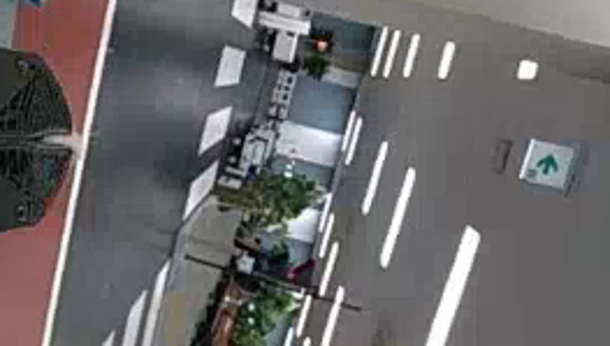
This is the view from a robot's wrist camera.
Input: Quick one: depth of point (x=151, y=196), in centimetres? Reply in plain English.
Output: The camera sees point (x=151, y=196) at a depth of 479.4 cm.
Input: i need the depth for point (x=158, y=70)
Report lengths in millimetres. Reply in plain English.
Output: Relative to the camera, point (x=158, y=70) sits at a depth of 3966 mm.
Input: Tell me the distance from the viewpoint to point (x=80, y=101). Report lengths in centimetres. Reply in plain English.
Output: In camera coordinates, point (x=80, y=101) has a depth of 270.3 cm.
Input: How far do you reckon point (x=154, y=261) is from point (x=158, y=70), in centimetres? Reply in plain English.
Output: From point (x=154, y=261) to point (x=158, y=70) it is 259.0 cm.
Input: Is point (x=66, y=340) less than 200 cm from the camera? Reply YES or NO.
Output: NO.
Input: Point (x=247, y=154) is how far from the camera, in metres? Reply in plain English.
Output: The distance between the lens and point (x=247, y=154) is 9.521 m.
